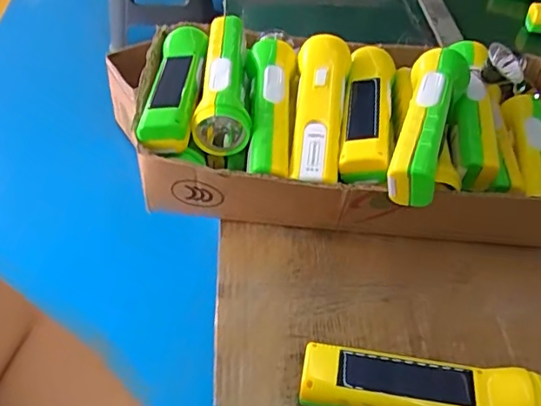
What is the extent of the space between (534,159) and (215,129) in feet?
1.009

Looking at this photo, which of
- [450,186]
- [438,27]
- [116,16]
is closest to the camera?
[450,186]

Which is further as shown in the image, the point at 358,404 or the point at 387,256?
the point at 387,256

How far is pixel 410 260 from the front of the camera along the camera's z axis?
1.607ft

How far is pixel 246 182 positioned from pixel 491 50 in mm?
270

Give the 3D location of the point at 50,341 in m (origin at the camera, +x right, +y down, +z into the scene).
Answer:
(-0.137, 0.086, 0.337)

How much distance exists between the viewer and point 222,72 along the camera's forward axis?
0.506 meters

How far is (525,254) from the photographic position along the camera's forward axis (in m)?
0.510

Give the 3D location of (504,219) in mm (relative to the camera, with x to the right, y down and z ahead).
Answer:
(207, 14, 480)

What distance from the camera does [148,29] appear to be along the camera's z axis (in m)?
1.634

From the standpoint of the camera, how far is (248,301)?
45.5cm

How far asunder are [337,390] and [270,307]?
103 mm

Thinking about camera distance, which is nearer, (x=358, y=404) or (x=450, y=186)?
(x=358, y=404)

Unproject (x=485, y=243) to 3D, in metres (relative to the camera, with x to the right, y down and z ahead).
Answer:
(0.202, 0.038, 0.509)

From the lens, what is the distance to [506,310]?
0.464 metres

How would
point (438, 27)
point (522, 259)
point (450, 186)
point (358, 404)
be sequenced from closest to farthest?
point (358, 404) → point (450, 186) → point (522, 259) → point (438, 27)

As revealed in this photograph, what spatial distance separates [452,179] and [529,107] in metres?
0.204

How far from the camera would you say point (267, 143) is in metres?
0.464

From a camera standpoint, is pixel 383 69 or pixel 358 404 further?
pixel 383 69

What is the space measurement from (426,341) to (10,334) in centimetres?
30.8

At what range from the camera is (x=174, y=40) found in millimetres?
557

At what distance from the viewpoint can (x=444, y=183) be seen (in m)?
0.454

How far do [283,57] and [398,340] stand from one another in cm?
27.9
